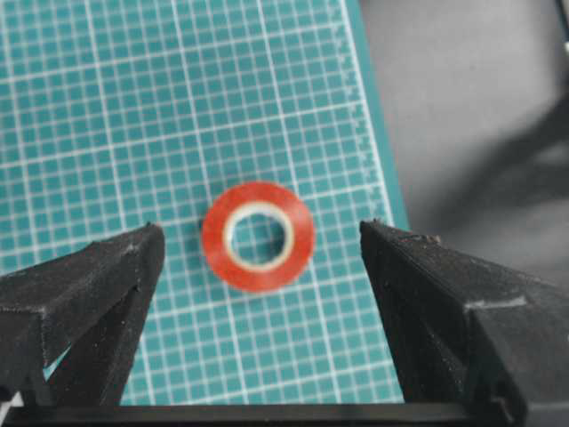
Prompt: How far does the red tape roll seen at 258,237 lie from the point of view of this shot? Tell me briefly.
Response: Close to 12.8 in.

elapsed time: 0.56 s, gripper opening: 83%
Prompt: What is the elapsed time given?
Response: 0.56 s

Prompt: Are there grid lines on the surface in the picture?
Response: Yes, pale grid lines.

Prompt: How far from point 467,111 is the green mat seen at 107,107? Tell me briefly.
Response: Just about 8.5 in.

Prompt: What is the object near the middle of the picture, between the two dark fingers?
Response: A ring-shaped roll, like tape

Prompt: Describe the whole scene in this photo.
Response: A ring-shaped red-orange roll lies on a teal-green mat marked with a white grid. Two black gripper fingers reach in from the lower left and lower right, joined by a dark bar along the bottom edge. A blurry grey surface with dark shadows fills the upper right.

